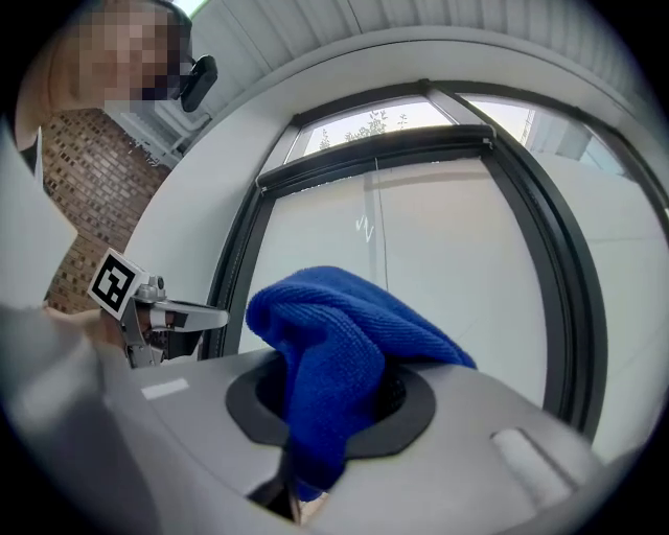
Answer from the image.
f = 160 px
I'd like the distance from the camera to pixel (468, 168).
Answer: The estimated depth of pixel (468, 168) from the camera is 36.1cm.
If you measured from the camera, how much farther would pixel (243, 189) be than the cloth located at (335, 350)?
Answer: The extra depth of pixel (243, 189) over the cloth located at (335, 350) is 51.1cm.
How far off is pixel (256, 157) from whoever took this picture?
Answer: The scene depth at pixel (256, 157) is 63.5cm.
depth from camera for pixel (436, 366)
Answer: The distance from the camera to pixel (436, 366) is 6.1cm.
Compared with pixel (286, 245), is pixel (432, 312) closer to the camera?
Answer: Yes
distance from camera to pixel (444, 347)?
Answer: Seen from the camera, pixel (444, 347) lies at a depth of 6.5cm.
